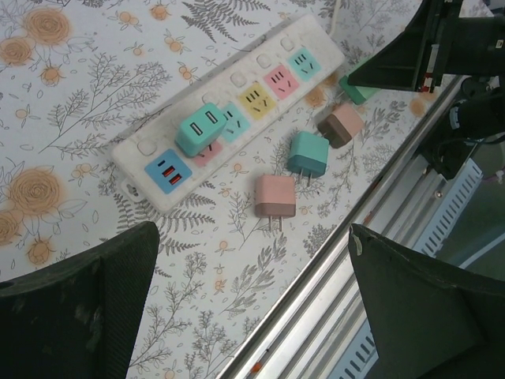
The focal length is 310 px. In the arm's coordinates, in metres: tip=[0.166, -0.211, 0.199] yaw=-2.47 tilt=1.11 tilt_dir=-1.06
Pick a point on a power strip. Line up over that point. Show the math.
Power strip: at (265, 83)
Spot straight below the gripper: (197, 243)
Error right in the picture ≈ 0.065 m
Error up in the picture ≈ 0.180 m
Picture right, in the arm's axes = (cos(yaw), sin(yaw)) = (cos(-2.47), sin(-2.47)) = (-0.783, -0.622)
Picture up, in the arm's axes = (-sin(yaw), cos(yaw)) = (0.622, -0.783)
Move = error right × picture right + error up × picture up = 0.065 × (-0.783, -0.622) + 0.180 × (0.622, -0.783) = (0.061, -0.181) m
Goal = tip + move = (0.166, -0.211) + (0.061, -0.181) = (0.227, -0.392) m
Distance to move = √(0.061² + (-0.181)²) = 0.191 m
Already lined up (within 0.02 m)? 0.191 ≥ 0.02, so no
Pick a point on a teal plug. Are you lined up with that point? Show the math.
Teal plug: at (200, 129)
Spot straight below the gripper: (197, 243)
Error right in the picture ≈ -0.013 m
Error up in the picture ≈ 0.095 m
Picture right, in the arm's axes = (cos(yaw), sin(yaw)) = (cos(-2.47), sin(-2.47)) = (-0.783, -0.622)
Picture up, in the arm's axes = (-sin(yaw), cos(yaw)) = (0.622, -0.783)
Move = error right × picture right + error up × picture up = -0.013 × (-0.783, -0.622) + 0.095 × (0.622, -0.783) = (0.069, -0.066) m
Goal = tip + move = (0.166, -0.211) + (0.069, -0.066) = (0.235, -0.277) m
Distance to move = √(0.069² + (-0.066)²) = 0.095 m
Lined up (within 0.02 m)? 0.095 ≥ 0.02, so no
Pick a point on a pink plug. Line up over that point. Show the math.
Pink plug: at (276, 197)
Spot straight below the gripper: (197, 243)
Error right in the picture ≈ 0.079 m
Error up in the picture ≈ 0.050 m
Picture right, in the arm's axes = (cos(yaw), sin(yaw)) = (cos(-2.47), sin(-2.47)) = (-0.783, -0.622)
Picture up, in the arm's axes = (-sin(yaw), cos(yaw)) = (0.622, -0.783)
Move = error right × picture right + error up × picture up = 0.079 × (-0.783, -0.622) + 0.050 × (0.622, -0.783) = (-0.031, -0.088) m
Goal = tip + move = (0.166, -0.211) + (-0.031, -0.088) = (0.135, -0.299) m
Distance to move = √((-0.031)² + (-0.088)²) = 0.093 m
Already lined up (within 0.02 m)? 0.093 ≥ 0.02, so no
